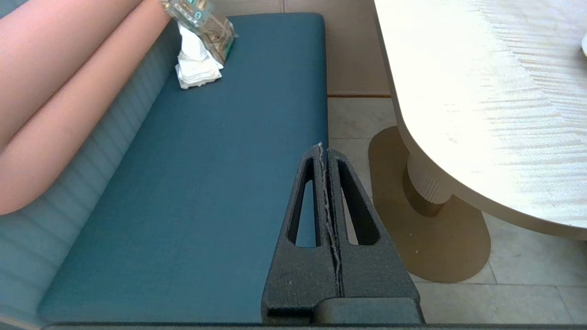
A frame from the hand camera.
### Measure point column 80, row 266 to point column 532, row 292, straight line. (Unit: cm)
128.8

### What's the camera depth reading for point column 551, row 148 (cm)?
33.2

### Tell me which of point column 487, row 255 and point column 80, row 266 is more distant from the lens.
point column 487, row 255

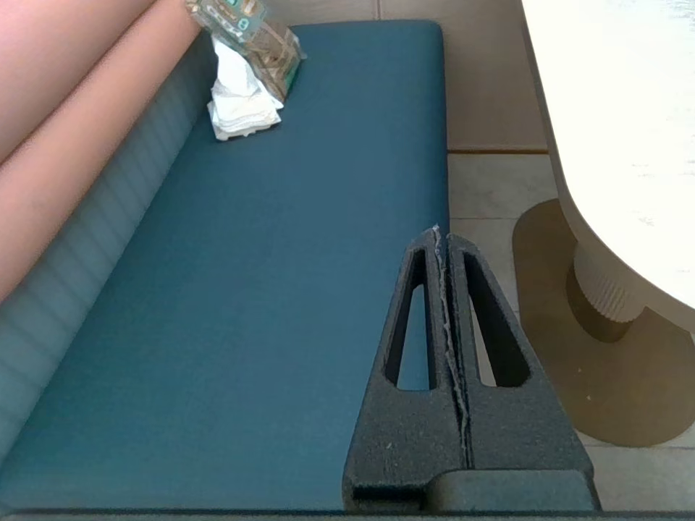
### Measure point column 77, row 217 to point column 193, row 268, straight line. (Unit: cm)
17.8

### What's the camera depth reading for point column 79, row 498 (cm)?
57.3

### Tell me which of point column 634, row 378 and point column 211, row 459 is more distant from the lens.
point column 634, row 378

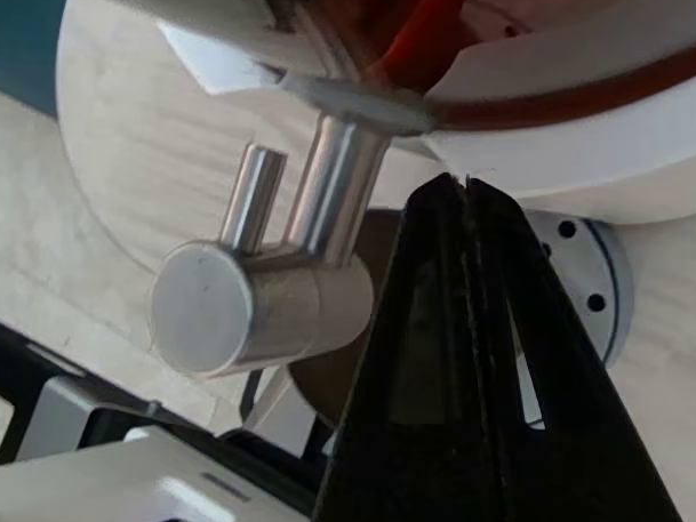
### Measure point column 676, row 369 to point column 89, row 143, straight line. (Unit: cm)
39.1

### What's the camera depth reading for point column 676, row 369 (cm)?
33.8

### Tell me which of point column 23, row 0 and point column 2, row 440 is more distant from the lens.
point column 23, row 0

